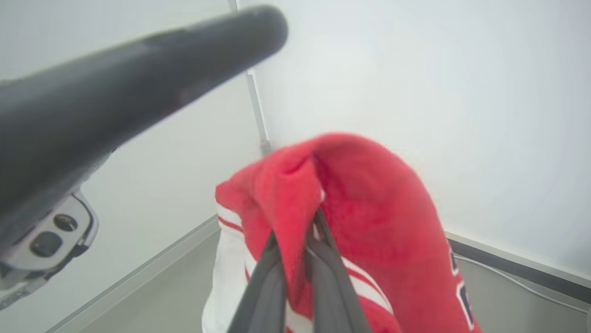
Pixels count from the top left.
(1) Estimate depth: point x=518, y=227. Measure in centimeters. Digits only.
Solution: 46.2
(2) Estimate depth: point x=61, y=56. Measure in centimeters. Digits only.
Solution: 47.3
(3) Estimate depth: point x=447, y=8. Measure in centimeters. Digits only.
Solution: 42.1
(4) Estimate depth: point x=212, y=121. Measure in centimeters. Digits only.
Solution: 69.8
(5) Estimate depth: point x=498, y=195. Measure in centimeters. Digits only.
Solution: 47.5
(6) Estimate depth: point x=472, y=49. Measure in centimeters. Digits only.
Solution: 42.3
